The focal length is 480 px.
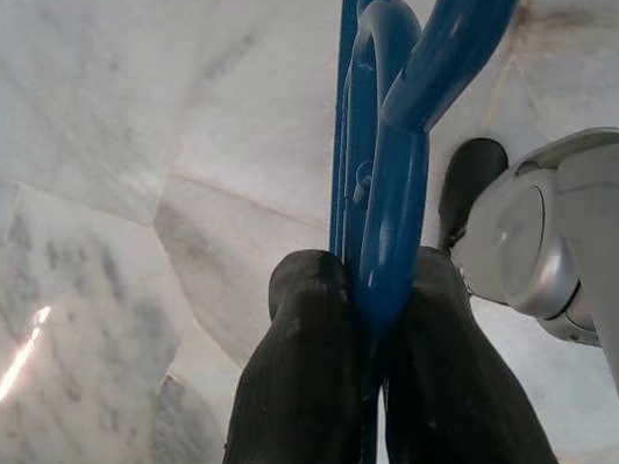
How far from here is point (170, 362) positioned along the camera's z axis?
69.1 cm

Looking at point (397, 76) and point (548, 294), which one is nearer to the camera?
point (397, 76)

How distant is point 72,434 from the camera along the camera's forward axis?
729 millimetres

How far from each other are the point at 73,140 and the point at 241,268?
1.007 feet

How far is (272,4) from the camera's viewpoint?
61.1 cm

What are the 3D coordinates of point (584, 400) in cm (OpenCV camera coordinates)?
(36.5, 22.4, 61.6)

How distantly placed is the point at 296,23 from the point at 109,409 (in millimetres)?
626

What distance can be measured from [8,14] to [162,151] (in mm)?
300

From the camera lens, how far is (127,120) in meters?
0.66

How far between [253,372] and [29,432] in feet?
2.83

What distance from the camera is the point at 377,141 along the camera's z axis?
6.9 cm

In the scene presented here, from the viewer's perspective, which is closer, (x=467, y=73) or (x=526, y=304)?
(x=467, y=73)

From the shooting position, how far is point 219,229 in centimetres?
66.1

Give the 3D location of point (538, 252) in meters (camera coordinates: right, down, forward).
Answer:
(0.118, 0.011, 0.241)

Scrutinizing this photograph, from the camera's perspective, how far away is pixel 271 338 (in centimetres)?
6.8

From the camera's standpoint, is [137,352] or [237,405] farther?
[137,352]

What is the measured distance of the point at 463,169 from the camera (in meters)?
0.57

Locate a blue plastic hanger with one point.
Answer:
[381,190]
